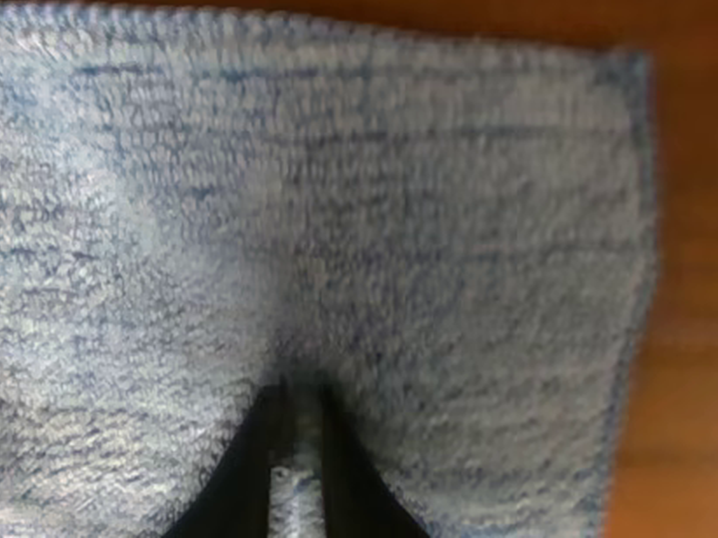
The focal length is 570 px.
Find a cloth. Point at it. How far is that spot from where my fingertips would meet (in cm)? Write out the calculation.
Where the fingertips would meet: pixel (287, 429), depth ≈ 9.5 cm
Cloth: pixel (102, 213), depth ≈ 8.8 cm
Ahead = object depth − fingertip depth = 8.8 − 9.5 = -0.7 cm
Right of the fingertips ≈ -2.9 cm
Down from the fingertips ≈ -3.6 cm
Distance = √(ahead² + right² + down²) = √((-0.7)² + (-2.9)² + (-3.6)²) = 4.7 cm
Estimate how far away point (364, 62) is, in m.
0.08
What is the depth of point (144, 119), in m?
0.08
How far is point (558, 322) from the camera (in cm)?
8.6
